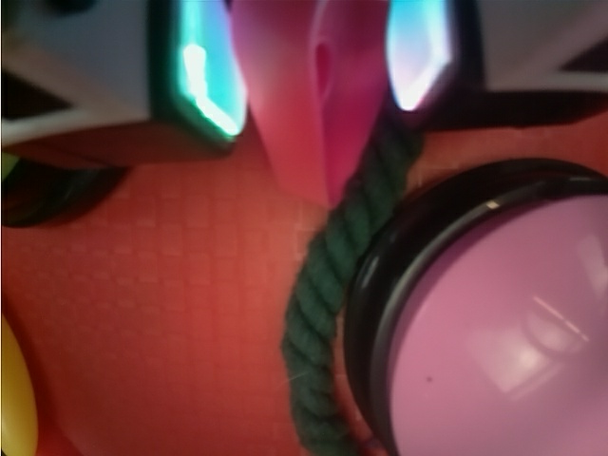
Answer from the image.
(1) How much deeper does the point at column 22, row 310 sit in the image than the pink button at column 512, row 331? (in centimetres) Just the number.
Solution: 5.0
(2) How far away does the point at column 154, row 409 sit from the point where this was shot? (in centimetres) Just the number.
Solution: 9.5
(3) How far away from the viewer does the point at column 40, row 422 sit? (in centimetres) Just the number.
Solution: 10.3
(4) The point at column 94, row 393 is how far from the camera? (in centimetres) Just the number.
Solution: 9.8
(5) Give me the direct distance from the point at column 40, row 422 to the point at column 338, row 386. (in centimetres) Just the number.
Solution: 11.8
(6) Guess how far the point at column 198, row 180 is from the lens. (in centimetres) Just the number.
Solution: 8.8
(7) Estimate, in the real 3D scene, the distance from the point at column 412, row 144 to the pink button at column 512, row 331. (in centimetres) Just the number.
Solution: 4.7
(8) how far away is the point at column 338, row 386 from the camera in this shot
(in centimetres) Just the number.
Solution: 8.5
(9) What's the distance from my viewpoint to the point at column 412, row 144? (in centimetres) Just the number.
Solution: 7.8
